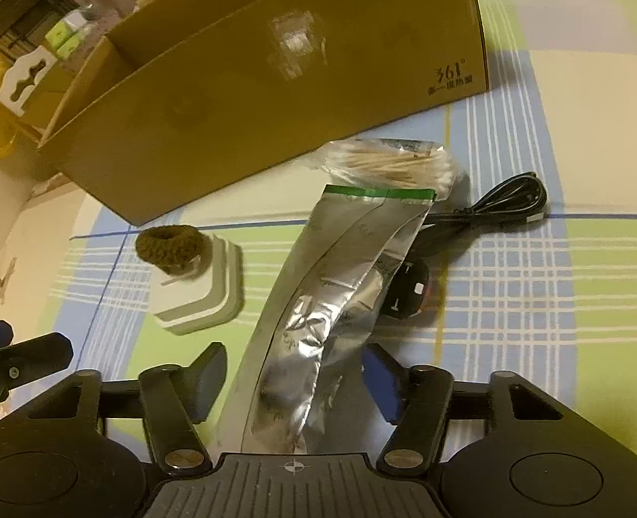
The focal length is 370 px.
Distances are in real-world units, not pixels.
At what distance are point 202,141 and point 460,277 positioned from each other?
0.196 metres

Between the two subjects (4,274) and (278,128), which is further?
(4,274)

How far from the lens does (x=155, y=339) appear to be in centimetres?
26.0

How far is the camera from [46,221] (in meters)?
1.059

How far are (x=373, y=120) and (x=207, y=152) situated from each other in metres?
0.125

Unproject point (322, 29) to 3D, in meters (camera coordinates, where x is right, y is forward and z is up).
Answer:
(0.005, 0.193, 0.136)

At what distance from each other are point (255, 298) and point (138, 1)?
0.420 meters

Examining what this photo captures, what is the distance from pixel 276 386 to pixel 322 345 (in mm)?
25

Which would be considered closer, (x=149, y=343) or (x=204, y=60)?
(x=204, y=60)

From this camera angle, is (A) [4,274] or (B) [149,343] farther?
(A) [4,274]

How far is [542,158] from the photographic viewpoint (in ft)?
0.679

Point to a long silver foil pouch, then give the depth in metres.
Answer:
[325, 306], 0.152 metres

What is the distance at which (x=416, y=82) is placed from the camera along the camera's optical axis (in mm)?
236

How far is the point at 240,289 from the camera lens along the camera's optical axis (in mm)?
251

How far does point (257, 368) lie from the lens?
0.159 m

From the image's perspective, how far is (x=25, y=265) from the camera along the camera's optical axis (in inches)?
38.53

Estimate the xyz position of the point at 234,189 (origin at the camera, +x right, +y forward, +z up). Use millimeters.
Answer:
(-68, 296, 57)

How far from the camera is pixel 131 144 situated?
0.239m

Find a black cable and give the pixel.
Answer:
(489, 206)
